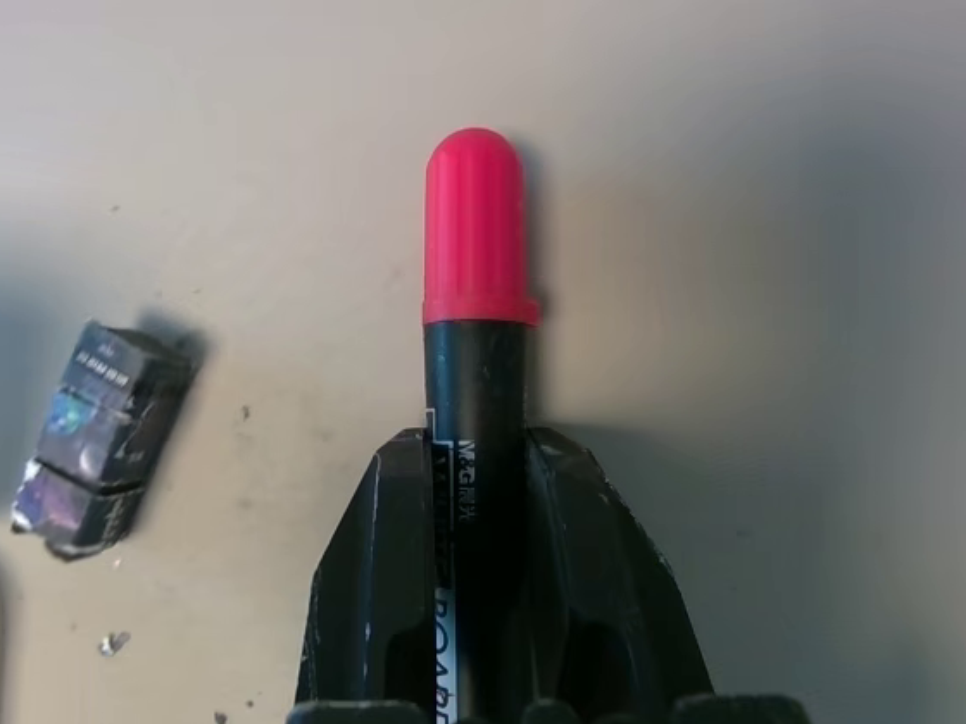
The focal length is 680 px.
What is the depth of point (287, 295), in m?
0.13
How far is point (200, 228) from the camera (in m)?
0.13
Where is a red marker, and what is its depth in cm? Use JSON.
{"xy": [476, 224], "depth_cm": 11.1}
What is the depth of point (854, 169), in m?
0.11
